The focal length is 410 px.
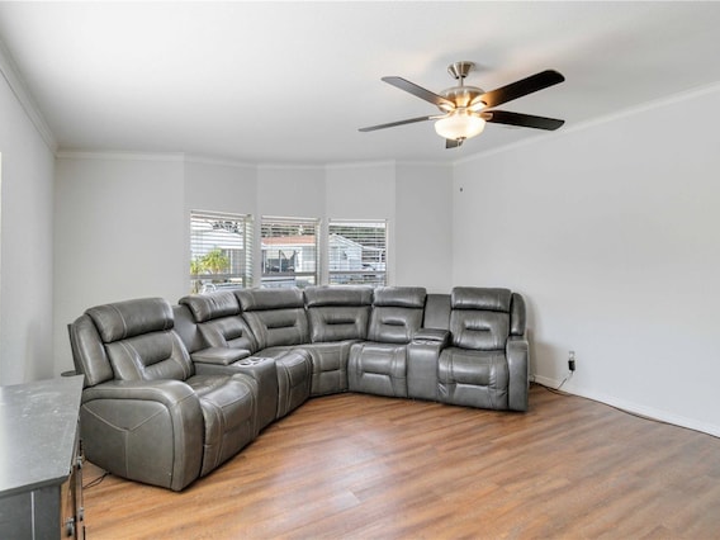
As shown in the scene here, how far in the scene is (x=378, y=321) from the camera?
4744 millimetres

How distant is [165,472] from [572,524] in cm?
222

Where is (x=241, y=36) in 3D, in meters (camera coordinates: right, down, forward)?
(-0.67, -1.33, 2.33)

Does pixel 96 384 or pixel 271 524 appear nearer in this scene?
pixel 271 524

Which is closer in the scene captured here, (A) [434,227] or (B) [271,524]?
(B) [271,524]

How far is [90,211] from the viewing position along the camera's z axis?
4659mm

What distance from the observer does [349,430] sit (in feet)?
10.8

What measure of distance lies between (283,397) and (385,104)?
2594 mm

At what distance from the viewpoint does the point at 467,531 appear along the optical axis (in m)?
2.02

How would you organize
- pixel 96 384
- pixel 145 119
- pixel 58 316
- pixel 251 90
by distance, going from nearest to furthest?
1. pixel 96 384
2. pixel 251 90
3. pixel 145 119
4. pixel 58 316

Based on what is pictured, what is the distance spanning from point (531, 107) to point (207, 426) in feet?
11.4

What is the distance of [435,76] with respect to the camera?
2869mm

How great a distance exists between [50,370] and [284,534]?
10.5ft

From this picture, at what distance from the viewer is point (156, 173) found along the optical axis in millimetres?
4862

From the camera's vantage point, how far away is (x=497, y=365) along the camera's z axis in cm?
365

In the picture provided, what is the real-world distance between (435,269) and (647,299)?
2.49 metres

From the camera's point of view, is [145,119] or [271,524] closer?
[271,524]

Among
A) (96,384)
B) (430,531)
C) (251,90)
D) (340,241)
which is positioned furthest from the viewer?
(340,241)

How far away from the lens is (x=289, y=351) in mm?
3966

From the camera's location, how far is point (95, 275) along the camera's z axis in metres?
4.68

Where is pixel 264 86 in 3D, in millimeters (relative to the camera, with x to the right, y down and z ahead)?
(-705, -1350, 3023)

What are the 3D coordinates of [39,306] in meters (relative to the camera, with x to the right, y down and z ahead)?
(-2.85, 0.32, 3.68)

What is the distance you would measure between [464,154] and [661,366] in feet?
10.2
